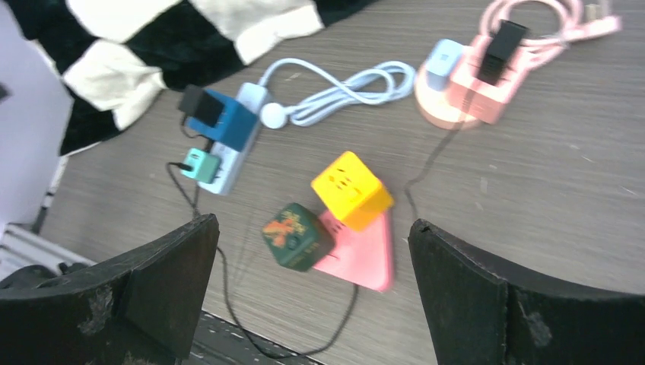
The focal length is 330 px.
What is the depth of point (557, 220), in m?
0.362
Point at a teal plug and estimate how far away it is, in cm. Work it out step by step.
Pixel: (204, 163)
Edge pixels: (184, 159), (216, 172)
Apparent span = √((216 − 184)² + (172 − 159)²) = 35 px
Actual span ≈ 4.5 cm
Distance = focal length × actual span ÷ apparent span = 330 × 4.5 ÷ 35 = 42.4 cm
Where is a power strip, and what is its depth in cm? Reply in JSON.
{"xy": [254, 96], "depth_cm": 48.9}
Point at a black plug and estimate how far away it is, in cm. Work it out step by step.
Pixel: (503, 47)
Edge pixels: (488, 45), (511, 58)
Apparent span = √((511 − 488)² + (58 − 45)²) = 26 px
Actual span ≈ 2.2 cm
Distance = focal length × actual span ÷ apparent span = 330 × 2.2 ÷ 26 = 27.9 cm
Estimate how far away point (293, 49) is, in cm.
51.8
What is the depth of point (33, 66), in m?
0.613
